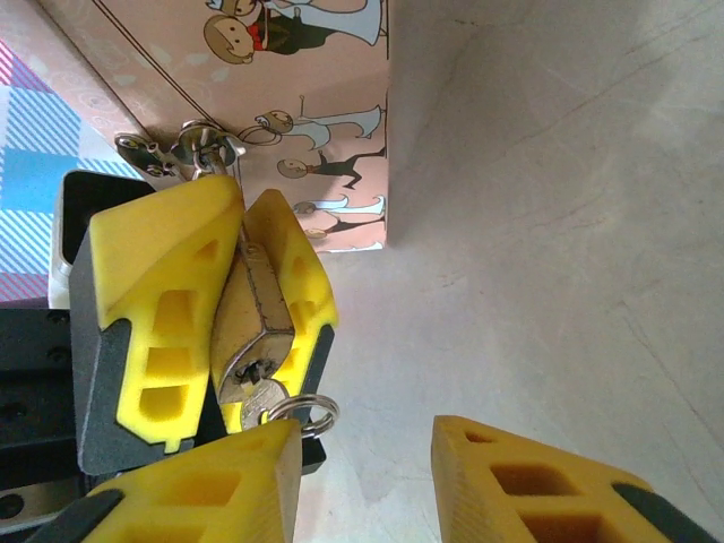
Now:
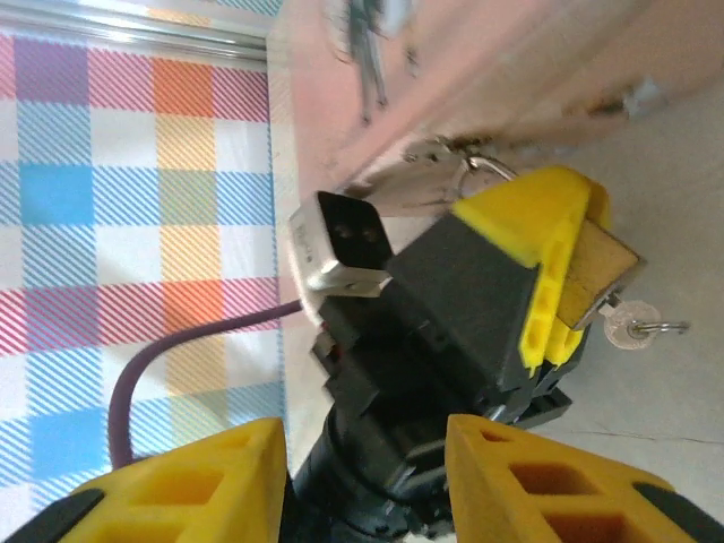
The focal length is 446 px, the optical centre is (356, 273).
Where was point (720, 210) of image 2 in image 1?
[583, 252]
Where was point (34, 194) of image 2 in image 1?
[17, 179]
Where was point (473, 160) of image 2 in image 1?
moved
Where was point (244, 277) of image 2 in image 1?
hidden
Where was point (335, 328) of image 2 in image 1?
moved
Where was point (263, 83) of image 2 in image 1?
hidden
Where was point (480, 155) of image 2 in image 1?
moved
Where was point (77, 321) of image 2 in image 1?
hidden
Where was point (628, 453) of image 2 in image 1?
hidden
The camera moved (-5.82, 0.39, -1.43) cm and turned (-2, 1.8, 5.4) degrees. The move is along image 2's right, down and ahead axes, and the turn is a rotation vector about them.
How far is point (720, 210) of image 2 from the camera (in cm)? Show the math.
In image 1: (583, 252)
Lens distortion: small
With the camera's turn undone = (583, 252) rotated by (2, -1.8, -5.4) degrees = (563, 216)
Shift in x = 563 - 720 = -157 px
Pixels from centre = 563 - 356 = 207 px
Depth = (focal length * move right - pixels from centre * move ahead) / shift = (446 * (-5.82) - 207 * (-1.43)) / (-157) = (-2595.72 - (-296.01)) / (-157) = -2299.71 / (-157) = 14.6 cm
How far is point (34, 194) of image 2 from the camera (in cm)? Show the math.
In image 1: (17, 179)
Lens distortion: small
With the camera's turn undone = (17, 179) rotated by (2, -1.8, -5.4) degrees = (-17, 194)
Shift in x = -17 - 34 = -51 px
Pixels from centre = -17 - 356 = -373 px
Depth = (focal length * move right - pixels from centre * move ahead) / shift = (446 * (-5.82) - (-373) * (-1.43)) / (-51) = (-2595.72 - 533.39) / (-51) = -3129.11 / (-51) = 61.4 cm
